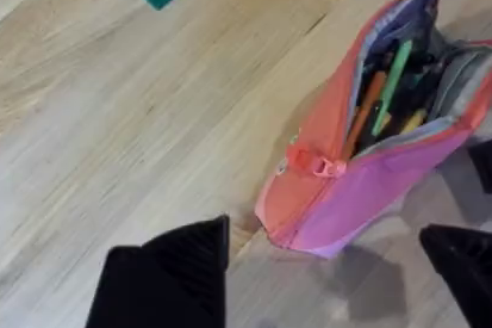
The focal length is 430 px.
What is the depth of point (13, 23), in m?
0.42
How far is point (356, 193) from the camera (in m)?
0.31
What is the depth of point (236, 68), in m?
0.40
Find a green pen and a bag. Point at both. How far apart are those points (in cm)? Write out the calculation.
Green pen: at (403, 54), depth ≈ 36.3 cm
Bag: at (331, 189), depth ≈ 28.9 cm
Difference in the image plane ≈ 13.9 cm
Depth difference = 36.3 − 28.9 = 7.4 cm
Distance = √(difference in the image plane² + depth difference²) = √(13.9² + 7.4²) = 15.7 cm
